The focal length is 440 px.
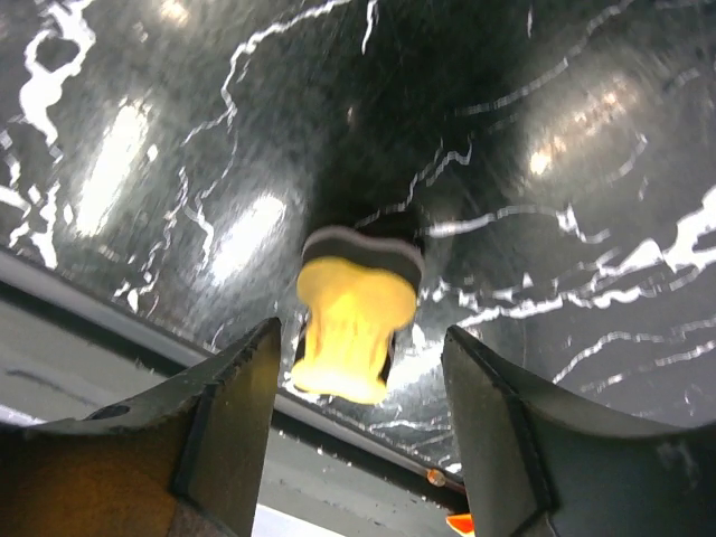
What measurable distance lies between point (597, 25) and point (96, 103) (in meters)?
0.12

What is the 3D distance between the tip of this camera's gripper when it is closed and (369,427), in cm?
10.4

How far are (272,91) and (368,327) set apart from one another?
2.79 inches

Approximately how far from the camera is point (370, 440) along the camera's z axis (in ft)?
0.82

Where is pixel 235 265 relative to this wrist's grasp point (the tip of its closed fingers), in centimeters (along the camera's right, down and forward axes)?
(-4.4, -2.2, 0.7)

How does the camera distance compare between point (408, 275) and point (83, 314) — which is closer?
point (408, 275)

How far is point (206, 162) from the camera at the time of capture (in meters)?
0.13

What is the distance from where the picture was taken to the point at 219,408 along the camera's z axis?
0.09 m

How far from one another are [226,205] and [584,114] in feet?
0.34

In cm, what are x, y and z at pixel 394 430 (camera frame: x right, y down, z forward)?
(1.7, 8.3, 23.1)

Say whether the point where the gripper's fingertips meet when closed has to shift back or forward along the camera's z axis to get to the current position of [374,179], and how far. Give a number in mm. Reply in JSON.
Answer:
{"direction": "back", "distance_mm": 26}

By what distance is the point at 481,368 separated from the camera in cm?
10.2

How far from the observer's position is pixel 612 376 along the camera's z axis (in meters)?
0.17

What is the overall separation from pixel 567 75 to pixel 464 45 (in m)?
0.02

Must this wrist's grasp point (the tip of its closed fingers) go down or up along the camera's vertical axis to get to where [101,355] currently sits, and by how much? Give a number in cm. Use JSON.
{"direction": "down", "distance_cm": 2.1}

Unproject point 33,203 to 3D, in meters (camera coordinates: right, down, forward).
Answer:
(-0.113, -0.024, 0.148)

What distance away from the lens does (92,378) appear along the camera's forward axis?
23.0 cm

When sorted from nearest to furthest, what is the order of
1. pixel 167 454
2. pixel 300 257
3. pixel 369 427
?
pixel 167 454 < pixel 300 257 < pixel 369 427

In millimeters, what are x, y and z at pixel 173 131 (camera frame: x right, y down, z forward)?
(-52, -39, 121)

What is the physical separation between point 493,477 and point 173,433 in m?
0.06

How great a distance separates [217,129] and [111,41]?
3.1 cm

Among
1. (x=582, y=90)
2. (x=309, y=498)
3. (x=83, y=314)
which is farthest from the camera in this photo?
(x=309, y=498)

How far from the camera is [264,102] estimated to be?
0.364 feet

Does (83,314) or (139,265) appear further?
(83,314)

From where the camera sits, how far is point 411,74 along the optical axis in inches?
3.99

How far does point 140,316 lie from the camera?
188 millimetres

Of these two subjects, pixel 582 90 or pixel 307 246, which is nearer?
pixel 582 90
